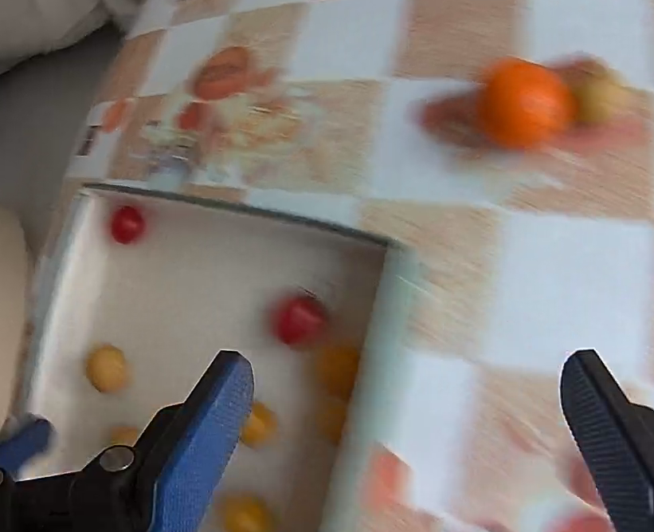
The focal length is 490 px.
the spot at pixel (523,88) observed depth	0.164 m
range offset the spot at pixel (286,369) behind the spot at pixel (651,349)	0.061 m
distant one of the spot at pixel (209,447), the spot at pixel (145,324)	the spot at pixel (145,324)
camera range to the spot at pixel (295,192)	0.235 m
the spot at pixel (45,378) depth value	0.258 m
